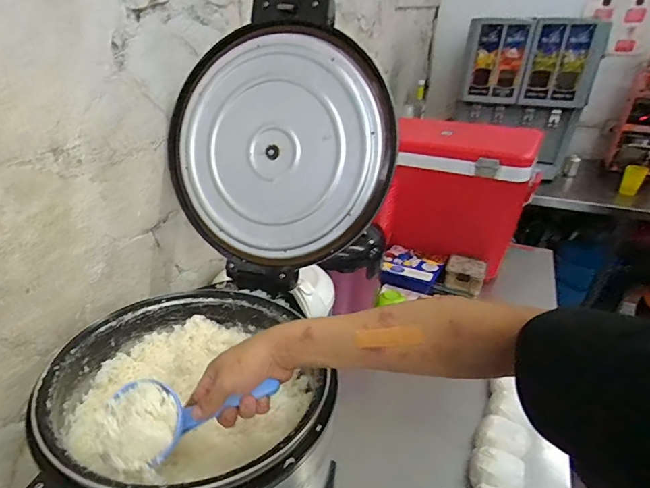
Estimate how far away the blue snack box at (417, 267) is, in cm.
127.2
